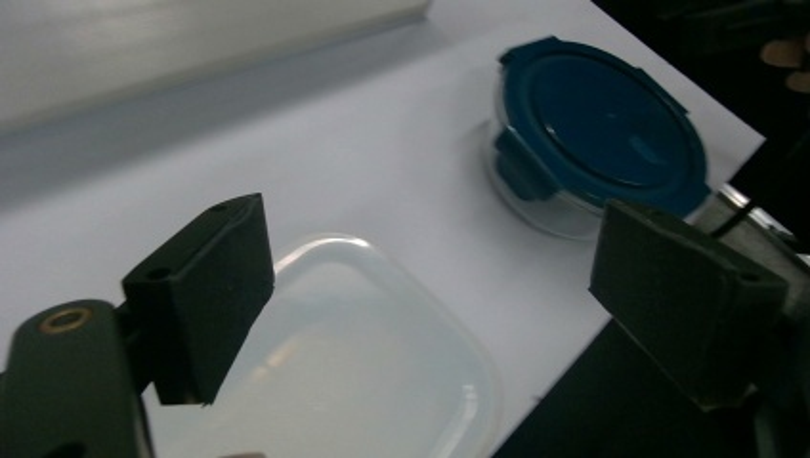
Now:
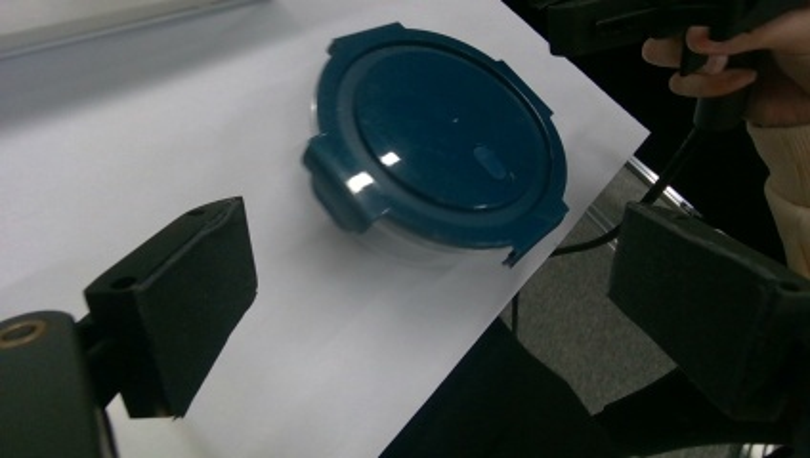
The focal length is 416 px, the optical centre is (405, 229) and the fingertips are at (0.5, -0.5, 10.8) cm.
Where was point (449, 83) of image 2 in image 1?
[601, 85]
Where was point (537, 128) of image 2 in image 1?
[677, 124]
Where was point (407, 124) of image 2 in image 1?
[576, 117]
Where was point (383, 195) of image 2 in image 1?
[566, 171]
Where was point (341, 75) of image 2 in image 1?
[518, 78]
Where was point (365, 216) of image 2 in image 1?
[554, 186]
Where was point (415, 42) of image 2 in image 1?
[568, 52]
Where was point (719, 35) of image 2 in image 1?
out of view
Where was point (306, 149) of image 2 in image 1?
[500, 134]
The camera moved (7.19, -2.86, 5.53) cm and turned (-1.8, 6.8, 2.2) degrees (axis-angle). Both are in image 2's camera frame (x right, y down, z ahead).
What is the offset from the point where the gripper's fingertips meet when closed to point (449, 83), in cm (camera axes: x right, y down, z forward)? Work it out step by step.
In image 1: (601, 85)
Lens distortion: small
Corrected for the turn = (601, 85) rotated by (1.8, -6.8, -2.2) degrees = (540, 71)
Parallax in x = 540 − 449 = 91 px
Pixels from centre = 540 − 405 = 135 px
Depth = (focal length × move right − pixels from centre × move ahead) ÷ parallax = (416 × 7.19 − 135 × 5.53) ÷ 91 = (2991.04 − 746.55) ÷ 91 = 2244.49 ÷ 91 = 24.7 cm
Right of the camera = (x − centre x) × depth ÷ focal length = (449 − 405) × 24.7 ÷ 416 = 2.6 cm
Down from the camera = (y − centre y) × depth ÷ focal length = (83 − 229) × 24.7 ÷ 416 = -8.7 cm
Offset = (right, down, depth) − fingertips = (2.6, -8.7, 24.7) − (0.5, -0.5, 10.8) = (2.1, -8.2, 13.9) cm
Would the fingertips close on that exact spot? no
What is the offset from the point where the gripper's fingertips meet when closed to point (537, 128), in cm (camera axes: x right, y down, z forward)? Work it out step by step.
In image 1: (677, 124)
Lens distortion: small
Corrected for the turn = (677, 124) rotated by (1.8, -6.8, -2.2) degrees = (609, 108)
Parallax in x = 609 − 537 = 72 px
Pixels from centre = 609 − 405 = 204 px
Depth = (focal length × move right − pixels from centre × move ahead) ÷ parallax = (416 × 7.19 − 204 × 5.53) ÷ 72 = (2991.04 − 1128.12) ÷ 72 = 1862.92 ÷ 72 = 25.9 cm
Right of the camera = (x − centre x) × depth ÷ focal length = (537 − 405) × 25.9 ÷ 416 = 8.2 cm
Down from the camera = (y − centre y) × depth ÷ focal length = (128 − 229) × 25.9 ÷ 416 = -6.3 cm
Offset = (right, down, depth) − fingertips = (8.2, -6.3, 25.9) − (0.5, -0.5, 10.8) = (7.7, -5.8, 15.1) cm
Would the fingertips close on that exact spot? no
